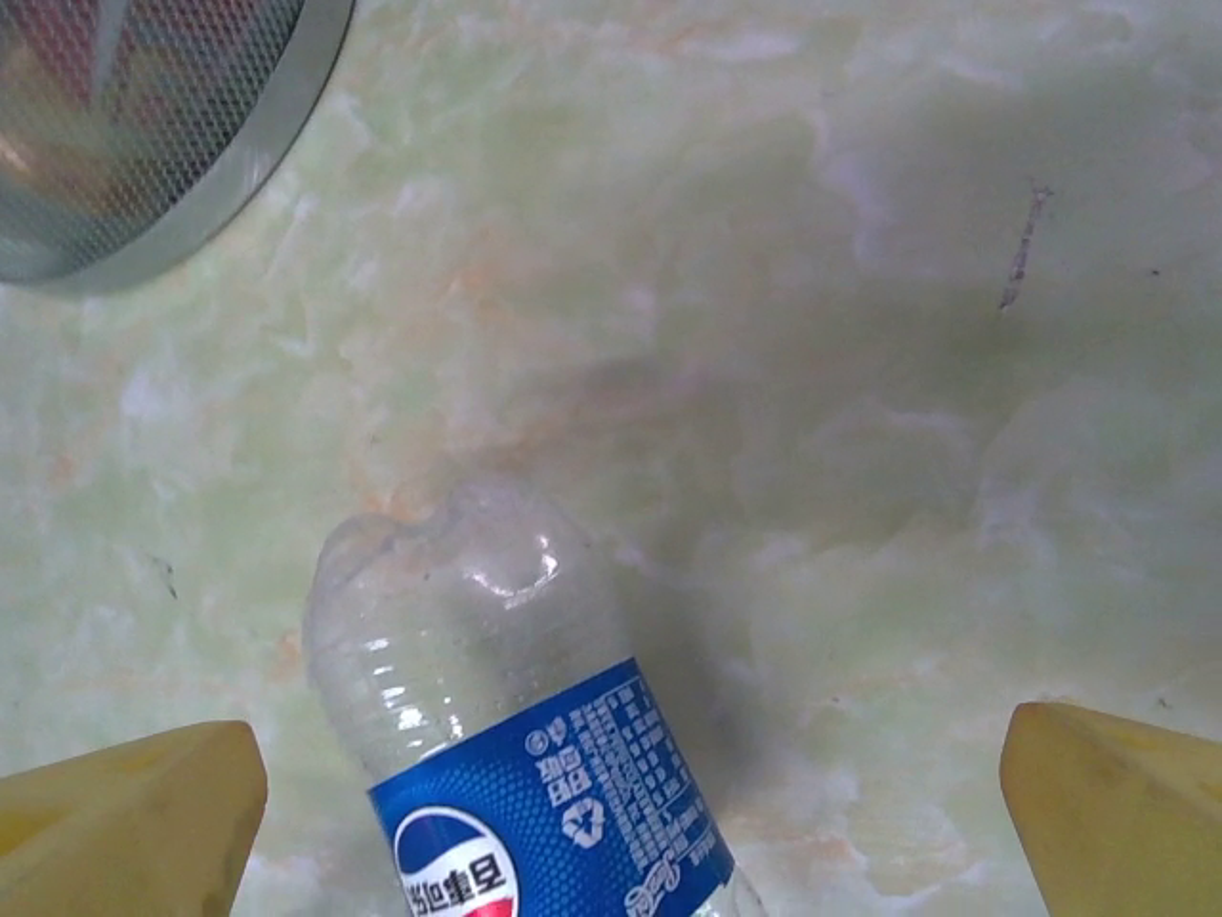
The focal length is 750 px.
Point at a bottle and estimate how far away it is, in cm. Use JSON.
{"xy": [478, 677], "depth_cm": 13.7}
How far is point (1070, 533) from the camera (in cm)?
14.5
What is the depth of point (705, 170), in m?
0.183
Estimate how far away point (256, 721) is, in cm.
21.1
